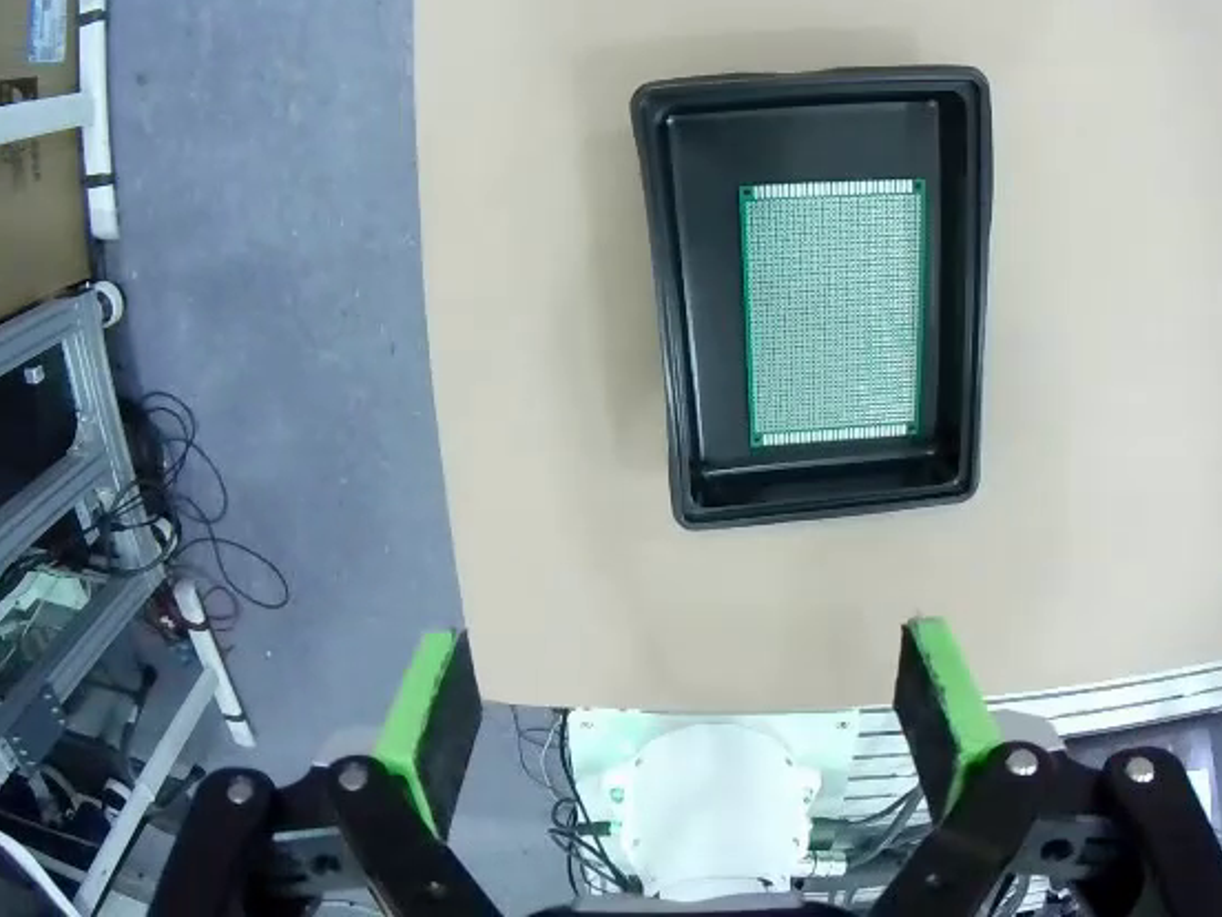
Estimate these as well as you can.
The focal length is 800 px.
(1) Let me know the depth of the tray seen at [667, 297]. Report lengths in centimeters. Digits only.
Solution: 30.9
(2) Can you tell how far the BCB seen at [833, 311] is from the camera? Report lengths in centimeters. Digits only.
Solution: 34.6
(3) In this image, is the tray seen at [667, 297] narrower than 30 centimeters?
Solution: yes
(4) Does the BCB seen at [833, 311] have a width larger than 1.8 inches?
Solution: yes
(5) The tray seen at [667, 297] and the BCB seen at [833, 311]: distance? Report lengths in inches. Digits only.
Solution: 3.2
